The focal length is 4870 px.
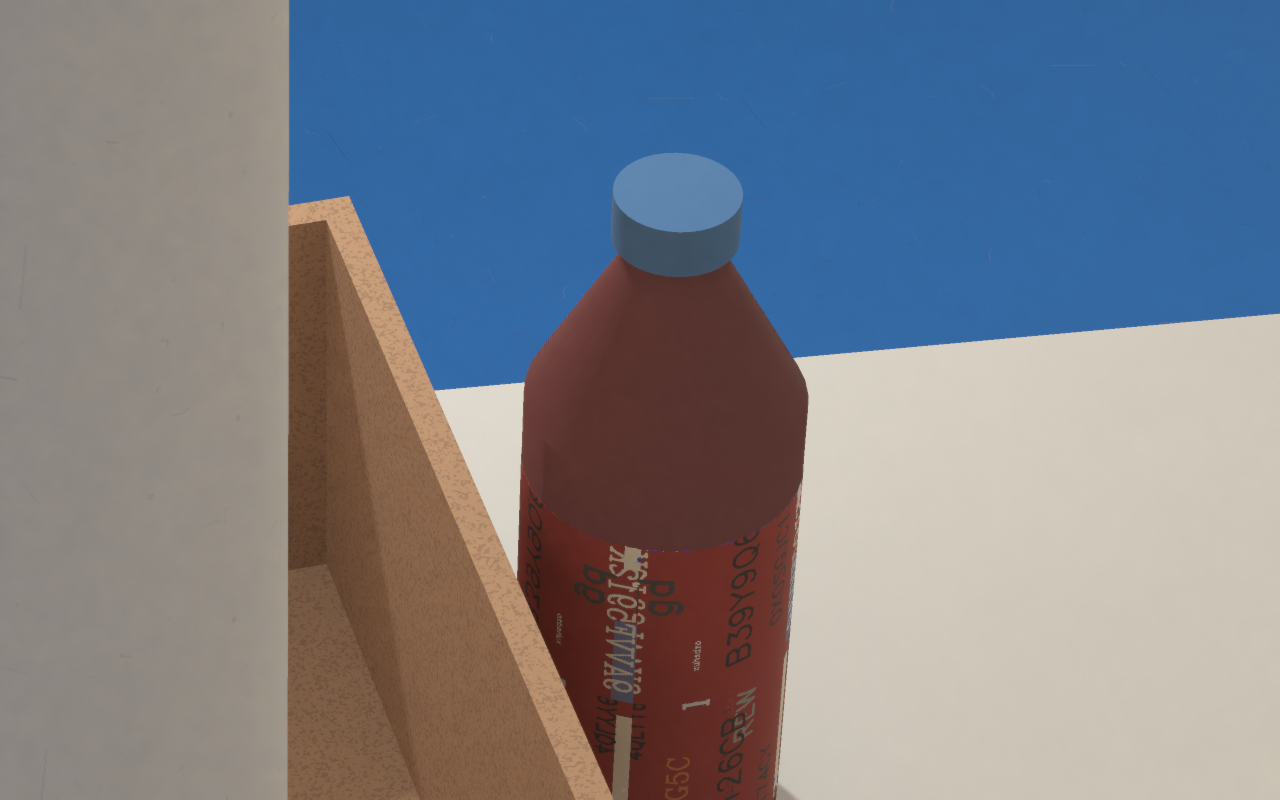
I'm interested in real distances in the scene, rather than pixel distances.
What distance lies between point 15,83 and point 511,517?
2.651ft

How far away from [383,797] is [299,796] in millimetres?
21

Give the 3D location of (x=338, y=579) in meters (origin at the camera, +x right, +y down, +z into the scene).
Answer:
(-0.080, 0.048, 1.297)

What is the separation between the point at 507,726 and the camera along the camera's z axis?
1.131 m

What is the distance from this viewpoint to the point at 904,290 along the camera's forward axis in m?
2.437

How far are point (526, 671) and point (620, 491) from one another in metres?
0.052

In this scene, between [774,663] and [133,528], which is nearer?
[133,528]

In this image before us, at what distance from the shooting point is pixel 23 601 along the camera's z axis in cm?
57.3

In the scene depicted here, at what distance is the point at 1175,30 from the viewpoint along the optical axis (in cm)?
261.9

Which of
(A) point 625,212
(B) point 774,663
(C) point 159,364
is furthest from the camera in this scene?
(B) point 774,663

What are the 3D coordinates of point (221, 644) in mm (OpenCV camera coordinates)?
(-51, 30, 599)

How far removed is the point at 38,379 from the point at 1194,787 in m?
0.746

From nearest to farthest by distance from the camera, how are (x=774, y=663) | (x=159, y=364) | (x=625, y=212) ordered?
(x=159, y=364) < (x=625, y=212) < (x=774, y=663)

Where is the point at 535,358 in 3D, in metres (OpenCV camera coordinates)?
(-0.025, -0.010, 1.162)

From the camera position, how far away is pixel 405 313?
7.897 ft

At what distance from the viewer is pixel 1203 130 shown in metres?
2.551

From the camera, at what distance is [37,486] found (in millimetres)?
563

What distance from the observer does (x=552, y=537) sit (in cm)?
115.7

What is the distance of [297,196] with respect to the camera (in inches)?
97.47

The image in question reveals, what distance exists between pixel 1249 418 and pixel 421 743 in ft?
0.930

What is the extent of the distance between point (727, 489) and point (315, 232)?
6.16 inches

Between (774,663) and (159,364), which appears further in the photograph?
(774,663)
